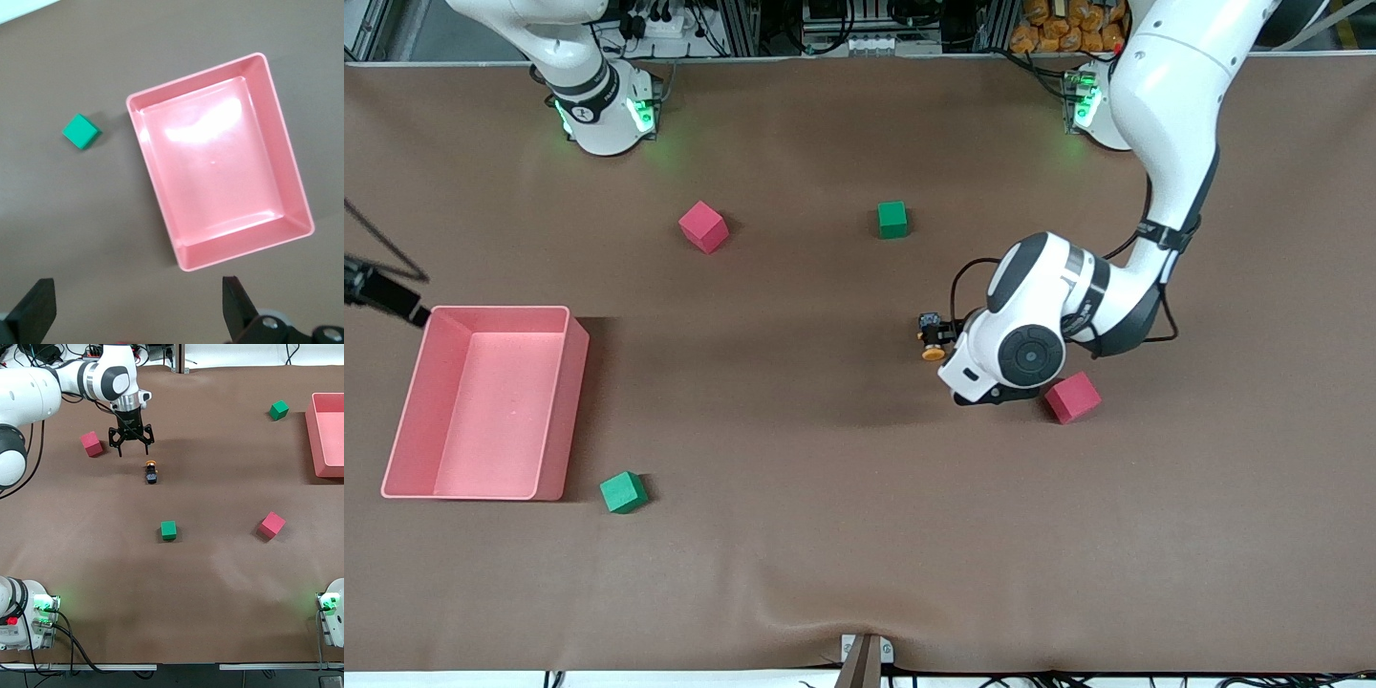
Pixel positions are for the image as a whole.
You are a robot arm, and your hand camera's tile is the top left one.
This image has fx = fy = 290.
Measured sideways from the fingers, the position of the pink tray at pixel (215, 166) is 13.2 cm right.
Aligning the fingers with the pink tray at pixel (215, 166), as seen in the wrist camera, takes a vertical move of 3.5 cm up.
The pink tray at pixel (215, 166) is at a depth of 58.0 cm.
